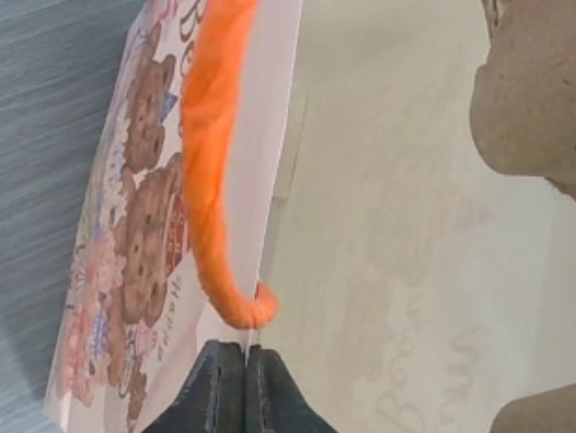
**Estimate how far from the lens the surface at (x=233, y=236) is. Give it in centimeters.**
14.9 cm.

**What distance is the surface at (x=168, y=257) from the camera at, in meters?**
Estimated at 0.186 m.

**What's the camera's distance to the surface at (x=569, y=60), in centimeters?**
The surface at (x=569, y=60) sits about 11.6 cm away.

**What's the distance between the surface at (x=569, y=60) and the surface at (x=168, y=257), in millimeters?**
The distance is about 108 mm.

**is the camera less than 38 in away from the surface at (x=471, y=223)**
Yes

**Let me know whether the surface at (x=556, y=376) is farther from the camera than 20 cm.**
Yes

